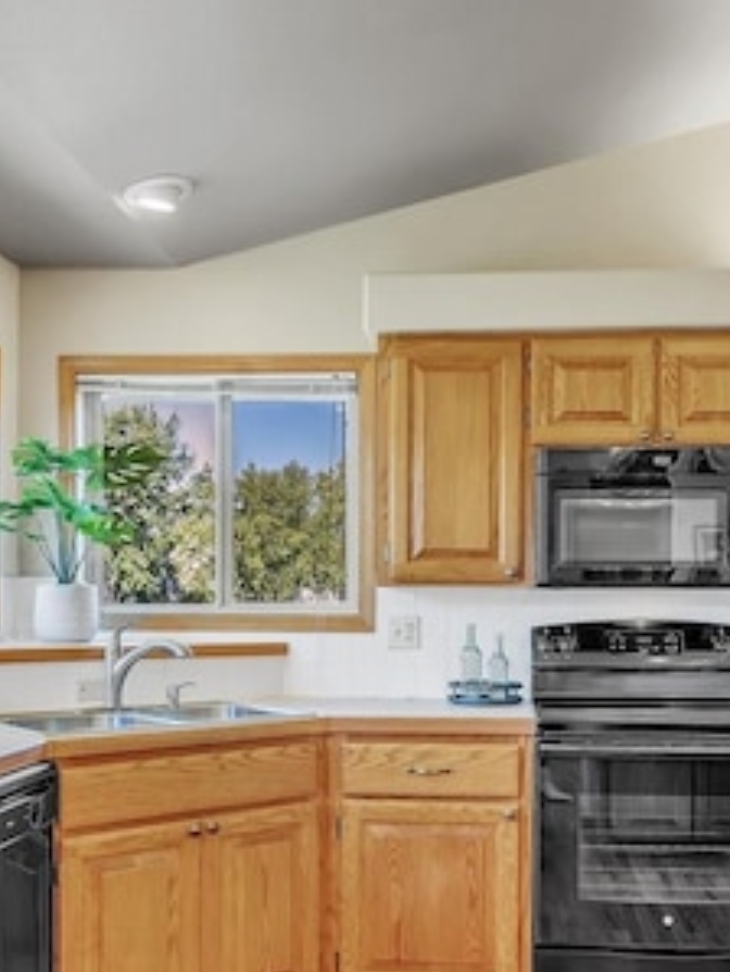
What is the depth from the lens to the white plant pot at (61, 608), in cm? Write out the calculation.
Edges: (32, 612), (99, 612)
Physical span across the view ~ 20.6 cm
Span in the image = 99 - 32 = 67 px
Focal length ~ 1030 px
Depth = focal length * physical span / span in the image = 1030 * 20.6 / 67 = 316.7 cm
